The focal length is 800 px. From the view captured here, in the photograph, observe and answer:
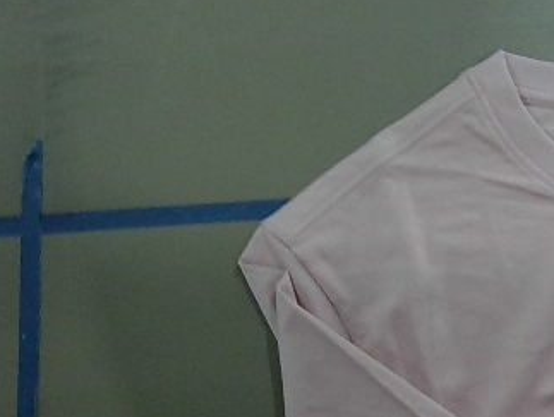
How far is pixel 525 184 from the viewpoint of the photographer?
0.393 meters

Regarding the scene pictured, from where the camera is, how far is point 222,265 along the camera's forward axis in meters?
0.392

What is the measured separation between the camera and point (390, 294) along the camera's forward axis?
38.2 cm

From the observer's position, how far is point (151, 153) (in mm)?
404

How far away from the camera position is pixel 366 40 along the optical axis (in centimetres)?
41.3

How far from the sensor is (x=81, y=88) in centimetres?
41.3

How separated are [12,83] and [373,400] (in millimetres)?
240

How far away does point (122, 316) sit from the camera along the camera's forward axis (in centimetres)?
38.8

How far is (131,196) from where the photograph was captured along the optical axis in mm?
400

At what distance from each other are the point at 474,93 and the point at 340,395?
16.6cm

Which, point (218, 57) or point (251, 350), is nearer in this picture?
point (251, 350)

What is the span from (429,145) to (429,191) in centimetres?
2.4

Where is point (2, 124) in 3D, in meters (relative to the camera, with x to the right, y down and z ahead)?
(-0.138, -0.043, 0.411)

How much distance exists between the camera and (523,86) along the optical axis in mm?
404

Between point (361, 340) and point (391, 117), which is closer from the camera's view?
point (361, 340)

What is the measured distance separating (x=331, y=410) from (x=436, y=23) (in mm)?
205

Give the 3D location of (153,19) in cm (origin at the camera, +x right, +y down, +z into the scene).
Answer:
(-6.4, -9.9, 42.0)

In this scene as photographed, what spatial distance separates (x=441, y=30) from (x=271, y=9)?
0.090 m

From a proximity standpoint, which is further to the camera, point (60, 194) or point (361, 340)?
point (60, 194)

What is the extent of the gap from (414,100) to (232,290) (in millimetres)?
133

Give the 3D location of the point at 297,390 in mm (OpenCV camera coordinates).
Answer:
(10, 85, 374)
